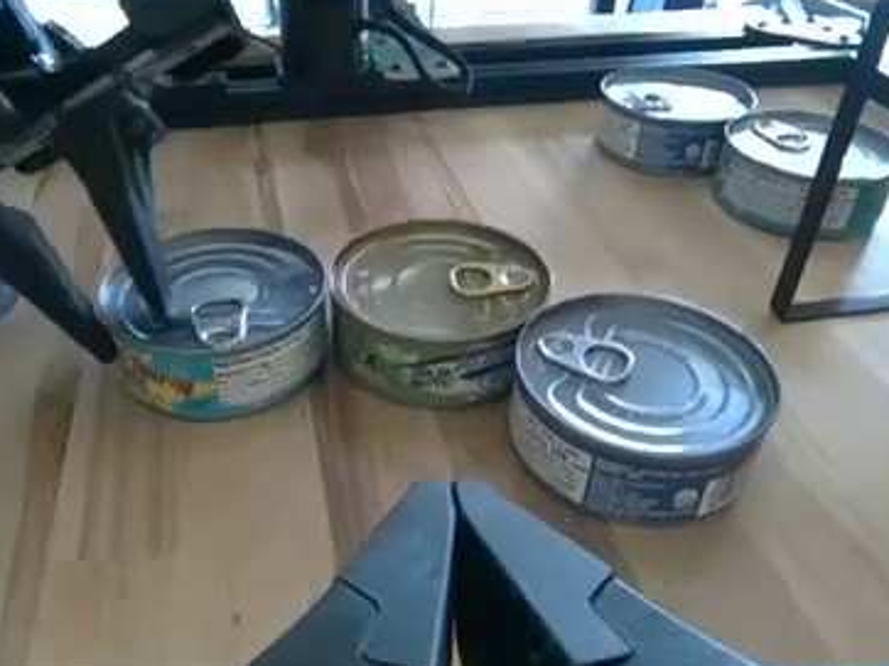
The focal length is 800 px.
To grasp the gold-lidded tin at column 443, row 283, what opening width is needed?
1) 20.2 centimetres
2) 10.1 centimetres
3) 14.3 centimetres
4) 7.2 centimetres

4

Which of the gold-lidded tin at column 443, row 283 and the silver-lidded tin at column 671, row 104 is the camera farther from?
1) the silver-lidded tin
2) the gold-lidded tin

1

